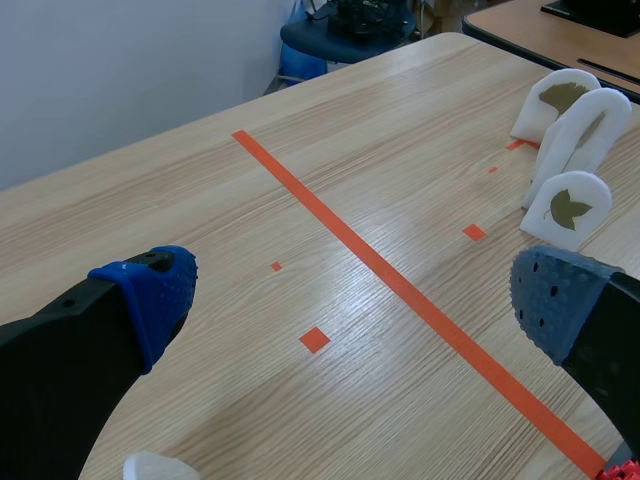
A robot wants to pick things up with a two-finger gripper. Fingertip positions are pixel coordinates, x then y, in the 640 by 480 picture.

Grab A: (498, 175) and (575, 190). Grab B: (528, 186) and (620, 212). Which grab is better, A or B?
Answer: B

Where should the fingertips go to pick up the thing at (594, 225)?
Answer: [[529, 185], [619, 214]]

